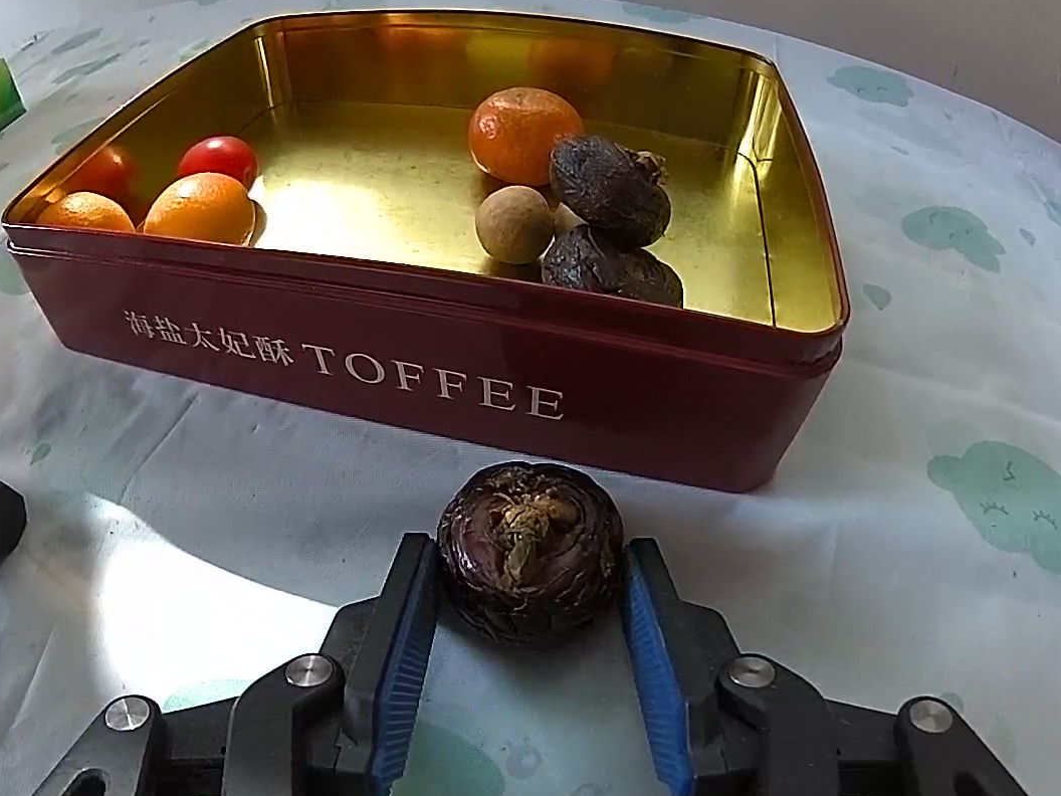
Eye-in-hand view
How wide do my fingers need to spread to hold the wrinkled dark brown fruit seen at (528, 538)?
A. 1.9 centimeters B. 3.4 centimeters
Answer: B.
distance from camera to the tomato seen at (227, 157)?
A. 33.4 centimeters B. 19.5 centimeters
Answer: B.
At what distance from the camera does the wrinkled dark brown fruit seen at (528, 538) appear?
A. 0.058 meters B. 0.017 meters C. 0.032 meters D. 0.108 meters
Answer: D.
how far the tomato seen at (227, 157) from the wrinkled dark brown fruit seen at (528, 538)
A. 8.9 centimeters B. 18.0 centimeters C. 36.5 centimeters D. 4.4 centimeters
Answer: B.
